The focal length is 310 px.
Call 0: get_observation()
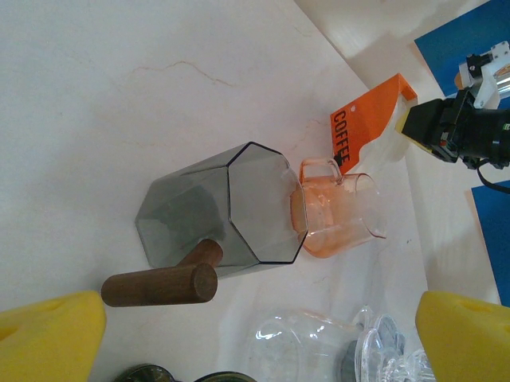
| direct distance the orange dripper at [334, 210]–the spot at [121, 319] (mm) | 236 |
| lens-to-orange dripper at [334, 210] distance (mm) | 348 |
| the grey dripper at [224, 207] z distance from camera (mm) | 177 |
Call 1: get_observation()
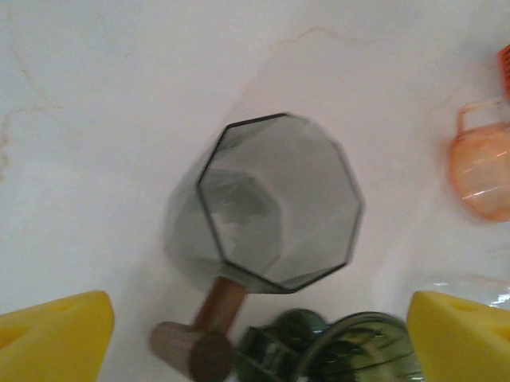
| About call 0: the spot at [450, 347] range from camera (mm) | 79 |
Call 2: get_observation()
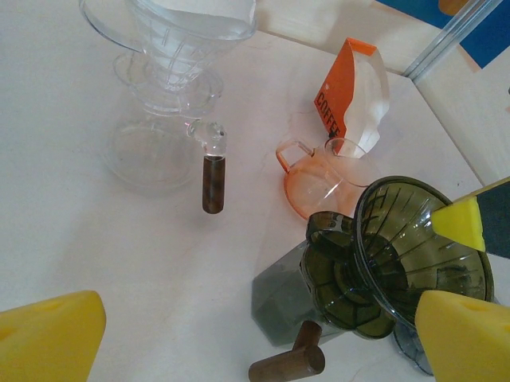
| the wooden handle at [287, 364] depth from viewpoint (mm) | 231 |
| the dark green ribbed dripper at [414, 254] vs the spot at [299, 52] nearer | dark green ribbed dripper at [414, 254] |
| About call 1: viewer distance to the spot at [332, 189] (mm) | 163 |
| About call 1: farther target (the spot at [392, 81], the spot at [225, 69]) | spot at [392, 81] |
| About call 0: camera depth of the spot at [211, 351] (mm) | 252 |
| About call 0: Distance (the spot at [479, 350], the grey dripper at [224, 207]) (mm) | 130 |
